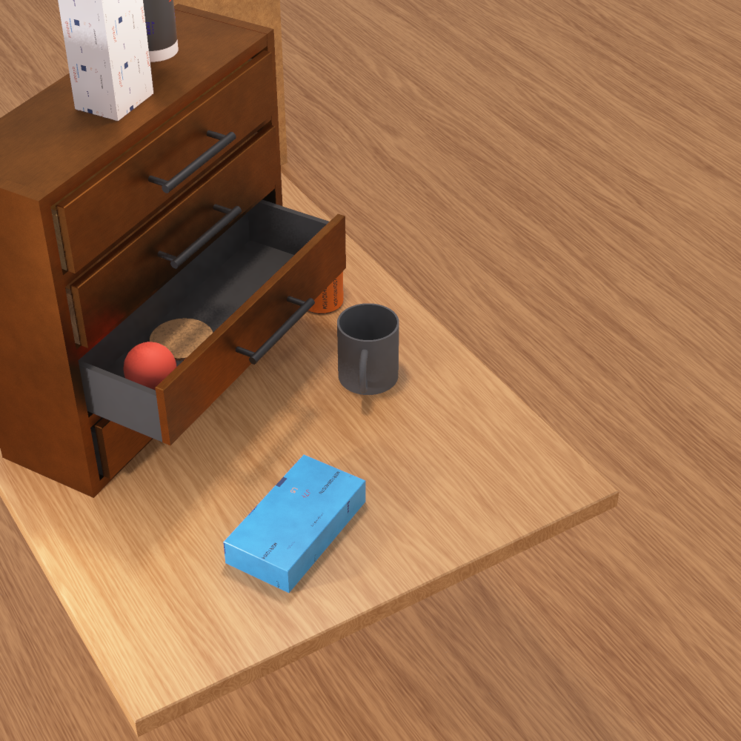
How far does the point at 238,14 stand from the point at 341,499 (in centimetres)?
193.0

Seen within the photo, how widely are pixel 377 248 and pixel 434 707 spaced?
4.469ft

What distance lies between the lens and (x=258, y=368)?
78.74 inches

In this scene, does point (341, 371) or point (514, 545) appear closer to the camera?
point (514, 545)

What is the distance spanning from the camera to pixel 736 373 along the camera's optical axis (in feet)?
9.912

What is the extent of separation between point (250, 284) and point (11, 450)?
0.398 m

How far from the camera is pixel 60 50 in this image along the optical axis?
165.10 inches

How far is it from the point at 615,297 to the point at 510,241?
1.059ft

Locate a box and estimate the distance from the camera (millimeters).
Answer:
(295,523), 1709 millimeters

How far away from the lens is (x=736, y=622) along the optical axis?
2489 mm

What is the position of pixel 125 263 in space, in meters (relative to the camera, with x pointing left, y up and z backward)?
(0.297, 0.130, -1.669)

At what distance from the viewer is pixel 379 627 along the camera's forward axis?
2.481 m

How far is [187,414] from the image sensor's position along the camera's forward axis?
5.577 ft

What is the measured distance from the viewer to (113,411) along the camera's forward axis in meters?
1.711

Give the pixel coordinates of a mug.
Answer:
[367,357]

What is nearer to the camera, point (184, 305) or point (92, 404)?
point (92, 404)

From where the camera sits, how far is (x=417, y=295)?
10.636ft

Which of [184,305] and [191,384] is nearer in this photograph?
[191,384]

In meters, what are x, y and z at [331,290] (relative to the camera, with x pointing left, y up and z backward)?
(0.059, 0.120, -2.070)
